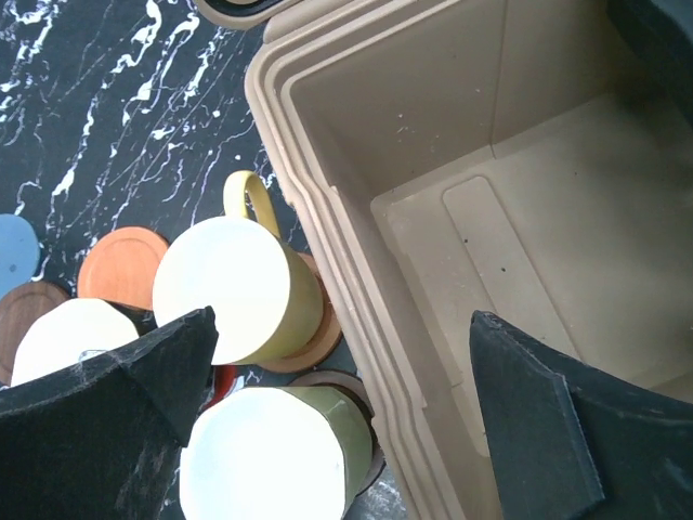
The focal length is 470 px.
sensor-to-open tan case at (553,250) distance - 12.6 inches
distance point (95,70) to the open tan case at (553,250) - 17.4 inches
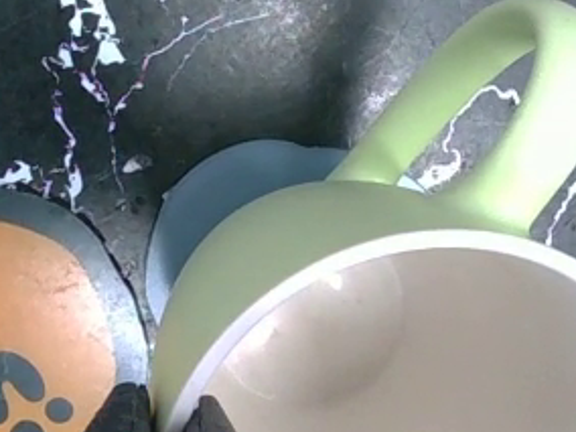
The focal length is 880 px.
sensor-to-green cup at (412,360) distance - 7.7 inches
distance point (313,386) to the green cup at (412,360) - 1.0 inches
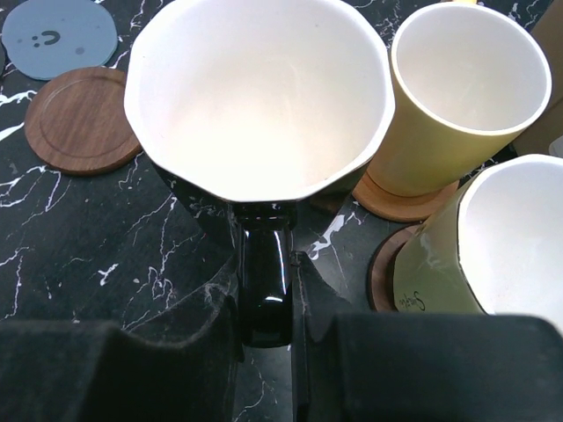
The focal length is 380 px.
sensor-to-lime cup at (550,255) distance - 6.7 inches
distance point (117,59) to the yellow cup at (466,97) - 10.2 inches
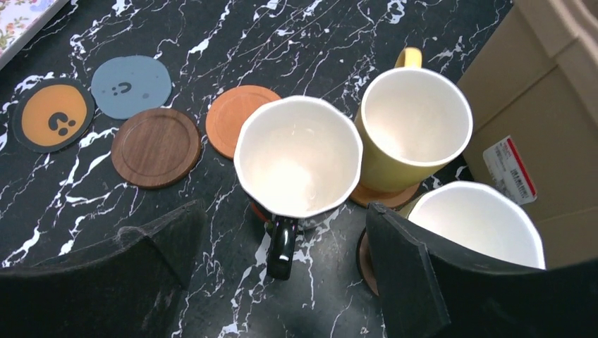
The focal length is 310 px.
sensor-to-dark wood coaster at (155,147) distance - 12.3 inches
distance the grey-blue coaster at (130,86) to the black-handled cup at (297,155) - 9.4 inches
